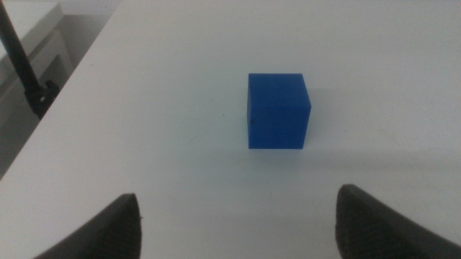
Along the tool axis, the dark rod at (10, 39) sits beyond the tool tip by 12.7 in.
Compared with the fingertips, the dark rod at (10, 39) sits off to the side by 10.9 in to the left.
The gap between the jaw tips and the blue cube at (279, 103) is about 5.9 in.
